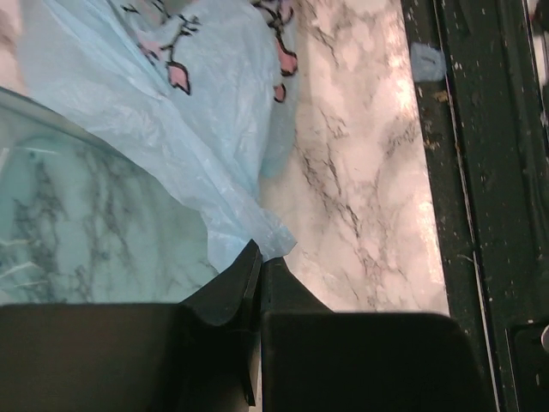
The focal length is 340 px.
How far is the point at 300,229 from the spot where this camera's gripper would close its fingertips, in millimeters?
159

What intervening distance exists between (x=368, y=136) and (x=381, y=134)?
1.1 cm

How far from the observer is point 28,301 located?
364mm

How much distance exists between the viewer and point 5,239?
366mm

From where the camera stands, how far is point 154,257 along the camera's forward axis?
1.096ft

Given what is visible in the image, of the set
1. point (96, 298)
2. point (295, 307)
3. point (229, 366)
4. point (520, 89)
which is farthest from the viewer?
point (96, 298)

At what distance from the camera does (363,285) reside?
0.30 m

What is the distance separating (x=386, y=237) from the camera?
29.3 cm

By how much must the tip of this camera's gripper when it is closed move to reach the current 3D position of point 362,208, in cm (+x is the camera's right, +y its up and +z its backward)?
(8.2, 2.0, -14.6)

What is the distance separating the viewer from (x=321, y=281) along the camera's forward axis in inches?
12.01

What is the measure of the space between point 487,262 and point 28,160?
46.1 centimetres

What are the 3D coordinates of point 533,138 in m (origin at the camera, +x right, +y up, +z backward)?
(0.208, 0.058, -0.268)

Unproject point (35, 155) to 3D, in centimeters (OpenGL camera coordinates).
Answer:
(-25.7, 5.8, -35.4)

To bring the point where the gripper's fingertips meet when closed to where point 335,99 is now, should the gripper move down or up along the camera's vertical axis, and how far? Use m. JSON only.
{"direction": "up", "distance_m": 0.116}

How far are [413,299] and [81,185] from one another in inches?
13.48

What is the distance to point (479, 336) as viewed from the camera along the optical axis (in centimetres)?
28.6

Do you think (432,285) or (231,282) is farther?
(432,285)

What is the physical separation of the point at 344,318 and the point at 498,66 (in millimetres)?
323

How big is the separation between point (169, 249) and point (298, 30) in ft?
0.78

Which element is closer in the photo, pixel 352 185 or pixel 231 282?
pixel 231 282

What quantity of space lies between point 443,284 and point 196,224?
22.9 cm

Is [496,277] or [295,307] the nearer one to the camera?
[295,307]

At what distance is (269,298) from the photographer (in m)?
0.08

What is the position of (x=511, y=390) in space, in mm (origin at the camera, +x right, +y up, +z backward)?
(198, -153, -281)

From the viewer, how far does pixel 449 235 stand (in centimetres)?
28.8

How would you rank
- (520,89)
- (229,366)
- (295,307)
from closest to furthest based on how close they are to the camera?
(229,366) < (295,307) < (520,89)

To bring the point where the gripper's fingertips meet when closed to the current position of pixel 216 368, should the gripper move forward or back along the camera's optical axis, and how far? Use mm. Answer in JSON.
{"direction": "back", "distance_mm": 96}
